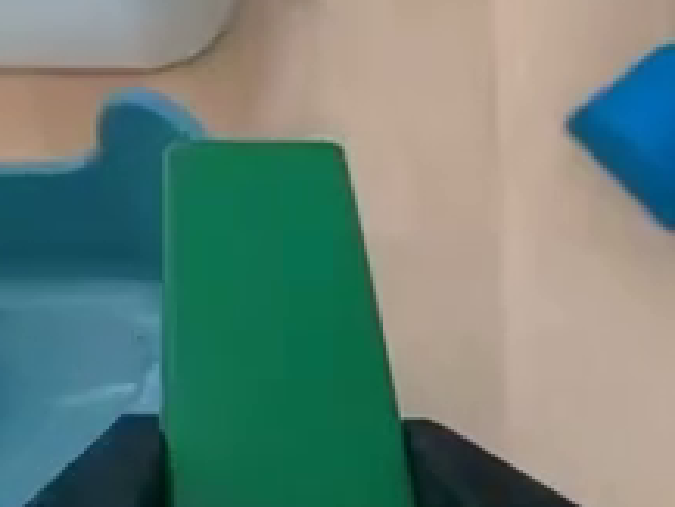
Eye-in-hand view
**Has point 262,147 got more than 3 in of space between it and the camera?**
Yes

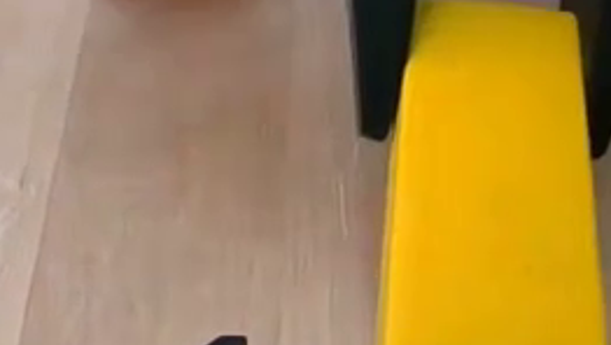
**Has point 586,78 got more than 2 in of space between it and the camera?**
Yes

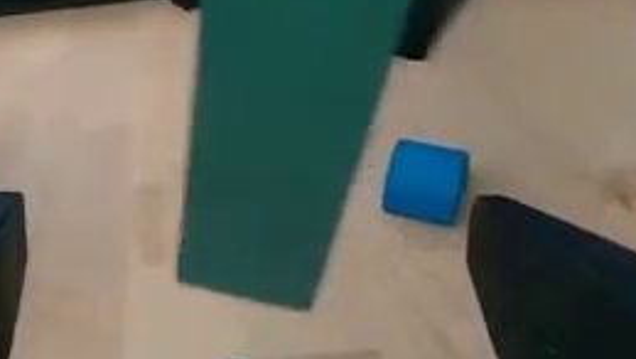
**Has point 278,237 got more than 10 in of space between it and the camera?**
No

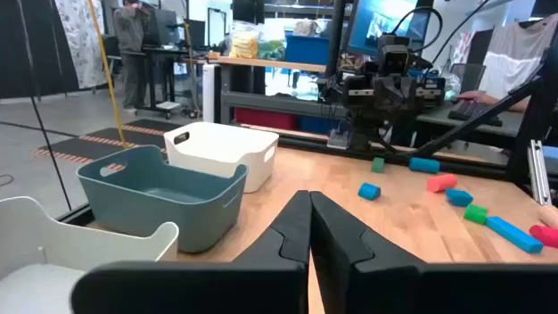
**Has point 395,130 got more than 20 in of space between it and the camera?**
Yes

